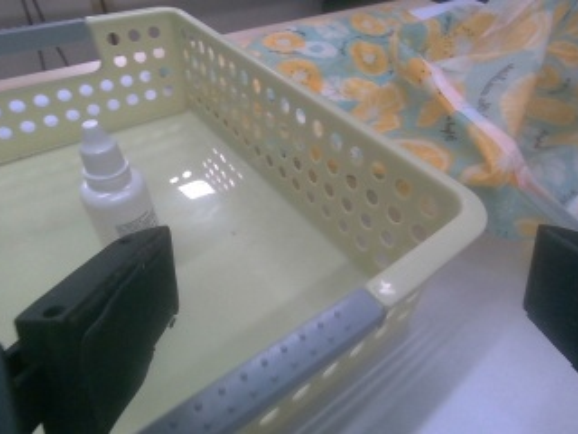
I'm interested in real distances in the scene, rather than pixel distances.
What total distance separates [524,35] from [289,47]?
26.5 cm

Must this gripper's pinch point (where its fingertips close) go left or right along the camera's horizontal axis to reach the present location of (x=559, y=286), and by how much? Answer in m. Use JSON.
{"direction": "right", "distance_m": 0.041}

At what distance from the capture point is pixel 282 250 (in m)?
0.24

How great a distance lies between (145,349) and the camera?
0.08m

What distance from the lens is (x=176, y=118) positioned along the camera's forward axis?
34.1 cm

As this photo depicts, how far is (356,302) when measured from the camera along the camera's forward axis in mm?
112

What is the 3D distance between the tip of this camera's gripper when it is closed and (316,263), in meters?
0.12

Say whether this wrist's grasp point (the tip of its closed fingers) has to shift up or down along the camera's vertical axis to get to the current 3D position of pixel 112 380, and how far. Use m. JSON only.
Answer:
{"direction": "down", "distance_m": 0.020}

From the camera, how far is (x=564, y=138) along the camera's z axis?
1.022 feet

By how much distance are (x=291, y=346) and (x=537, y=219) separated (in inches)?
5.30

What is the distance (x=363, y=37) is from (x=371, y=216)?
0.32m

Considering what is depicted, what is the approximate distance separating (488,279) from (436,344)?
2.18 inches

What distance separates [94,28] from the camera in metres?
0.28

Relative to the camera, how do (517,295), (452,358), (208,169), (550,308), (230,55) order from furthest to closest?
1. (208,169)
2. (230,55)
3. (517,295)
4. (452,358)
5. (550,308)

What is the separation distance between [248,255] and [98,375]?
0.17 metres

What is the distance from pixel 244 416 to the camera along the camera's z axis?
9.2 centimetres

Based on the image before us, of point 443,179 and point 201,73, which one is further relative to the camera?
point 201,73

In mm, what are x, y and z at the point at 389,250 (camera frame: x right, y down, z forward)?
(51, 17, 195)

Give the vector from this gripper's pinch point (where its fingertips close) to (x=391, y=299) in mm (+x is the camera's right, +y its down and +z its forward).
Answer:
(14, 17, 2)

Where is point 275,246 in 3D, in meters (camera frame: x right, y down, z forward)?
(-0.008, 0.018, 0.238)

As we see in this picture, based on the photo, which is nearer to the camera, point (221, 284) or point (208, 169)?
point (221, 284)

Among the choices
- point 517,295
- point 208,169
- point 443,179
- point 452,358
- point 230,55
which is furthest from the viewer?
point 208,169

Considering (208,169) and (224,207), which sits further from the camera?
(208,169)

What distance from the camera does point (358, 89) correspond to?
384 mm

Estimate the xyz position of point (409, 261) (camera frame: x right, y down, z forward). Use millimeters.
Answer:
(39, 14, 125)

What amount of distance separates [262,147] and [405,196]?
122mm

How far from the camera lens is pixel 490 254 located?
9.08 inches
